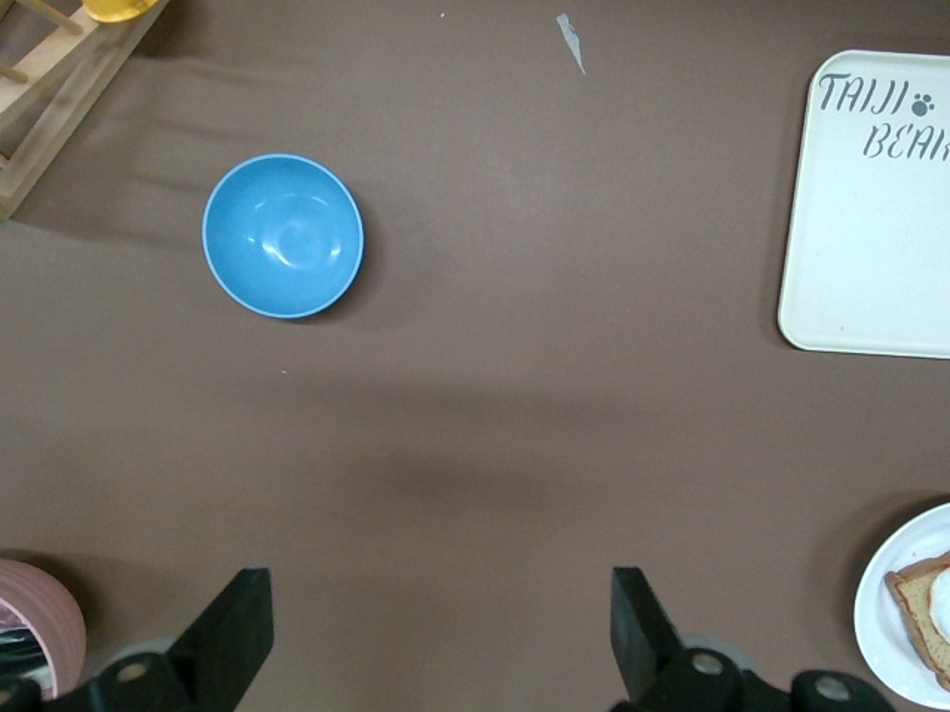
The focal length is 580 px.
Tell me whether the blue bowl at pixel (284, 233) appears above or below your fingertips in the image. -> above
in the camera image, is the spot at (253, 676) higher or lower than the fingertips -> lower
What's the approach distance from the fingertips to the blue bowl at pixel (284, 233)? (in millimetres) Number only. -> 361
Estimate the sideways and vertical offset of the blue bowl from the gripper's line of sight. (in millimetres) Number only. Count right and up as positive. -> (-165, 146)
